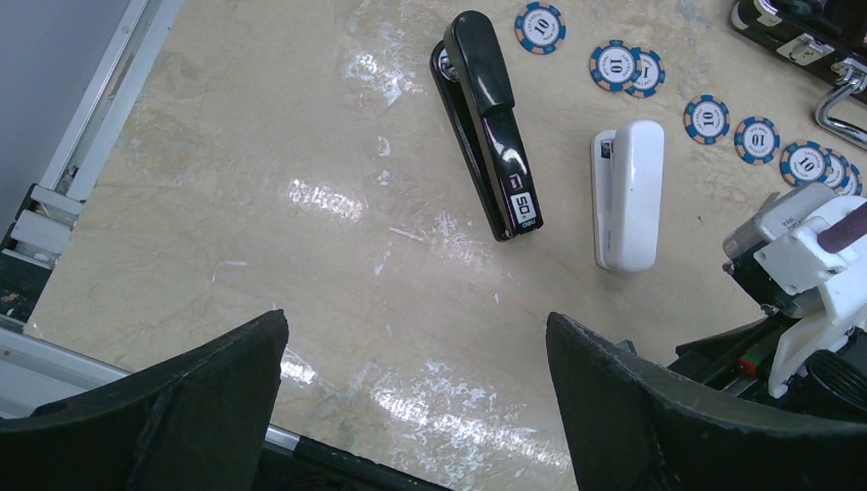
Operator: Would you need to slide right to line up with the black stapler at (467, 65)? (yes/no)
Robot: yes
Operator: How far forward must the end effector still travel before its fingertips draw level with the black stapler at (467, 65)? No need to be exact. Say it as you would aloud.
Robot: eighteen centimetres
